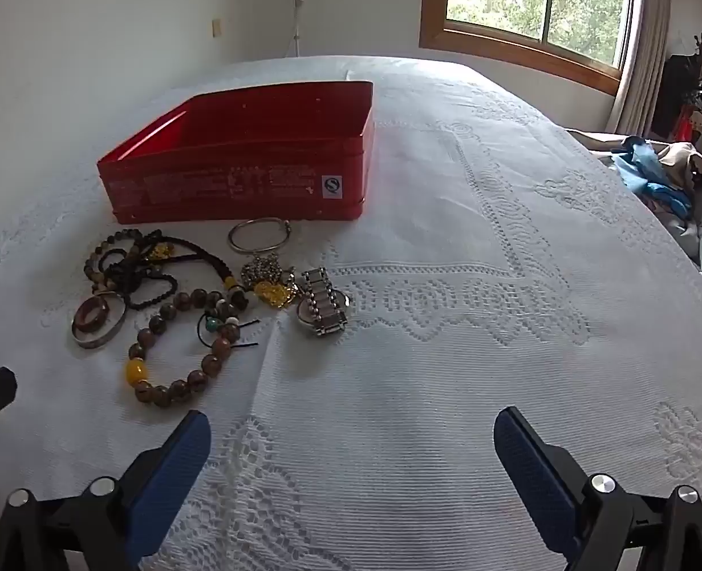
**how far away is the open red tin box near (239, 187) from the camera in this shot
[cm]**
approximately 26.0 cm

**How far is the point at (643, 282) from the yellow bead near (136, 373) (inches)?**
approximately 15.1 in

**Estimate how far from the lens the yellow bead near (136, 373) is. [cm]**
approximately 16.1 cm

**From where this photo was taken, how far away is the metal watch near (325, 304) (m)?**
approximately 0.187 m

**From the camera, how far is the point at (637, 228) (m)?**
approximately 0.295 m

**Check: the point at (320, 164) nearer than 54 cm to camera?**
yes

